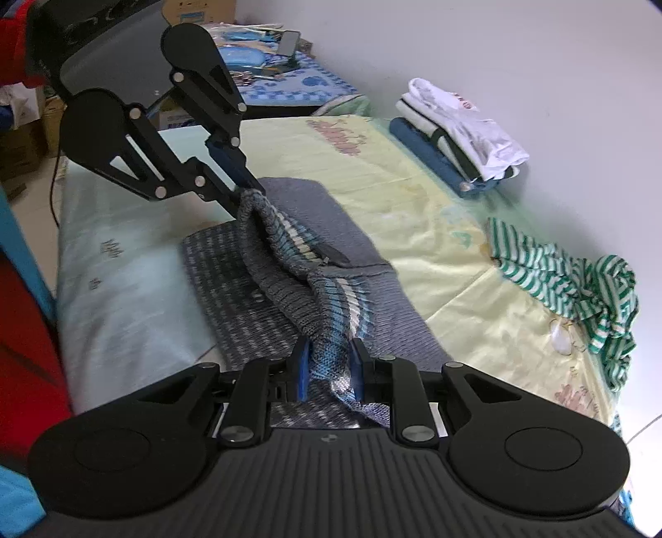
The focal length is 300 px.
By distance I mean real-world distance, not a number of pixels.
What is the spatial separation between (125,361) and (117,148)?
0.573 feet

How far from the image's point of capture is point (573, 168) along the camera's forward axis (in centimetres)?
46.7

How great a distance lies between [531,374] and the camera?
325 mm

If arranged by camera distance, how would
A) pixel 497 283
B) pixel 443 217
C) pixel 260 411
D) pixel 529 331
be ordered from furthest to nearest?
1. pixel 443 217
2. pixel 497 283
3. pixel 529 331
4. pixel 260 411

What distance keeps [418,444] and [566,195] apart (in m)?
0.683

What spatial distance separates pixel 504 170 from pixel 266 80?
611 mm

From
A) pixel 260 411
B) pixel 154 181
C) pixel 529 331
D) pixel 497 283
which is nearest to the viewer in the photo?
pixel 260 411

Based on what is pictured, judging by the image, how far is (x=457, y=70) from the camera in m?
0.598

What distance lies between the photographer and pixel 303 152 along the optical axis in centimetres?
47.3

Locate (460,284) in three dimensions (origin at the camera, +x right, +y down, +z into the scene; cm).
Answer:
(17.4, 2.1, 38.9)

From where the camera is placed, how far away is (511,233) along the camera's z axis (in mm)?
467

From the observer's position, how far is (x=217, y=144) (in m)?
0.193

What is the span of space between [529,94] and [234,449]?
2.453ft

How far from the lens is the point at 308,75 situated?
76.6 centimetres

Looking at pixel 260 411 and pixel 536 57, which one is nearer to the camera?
pixel 260 411

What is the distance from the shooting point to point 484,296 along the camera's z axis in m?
0.388

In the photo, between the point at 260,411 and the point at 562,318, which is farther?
the point at 562,318

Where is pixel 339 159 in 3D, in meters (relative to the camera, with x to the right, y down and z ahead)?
(0.015, -0.179, 0.488)

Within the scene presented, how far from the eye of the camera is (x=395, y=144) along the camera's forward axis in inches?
23.10

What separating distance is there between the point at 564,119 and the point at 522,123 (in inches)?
4.08

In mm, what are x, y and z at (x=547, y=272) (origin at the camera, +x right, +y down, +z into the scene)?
(379, 7, 443)

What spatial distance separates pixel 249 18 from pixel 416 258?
1.684 meters

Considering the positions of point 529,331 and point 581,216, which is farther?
point 581,216
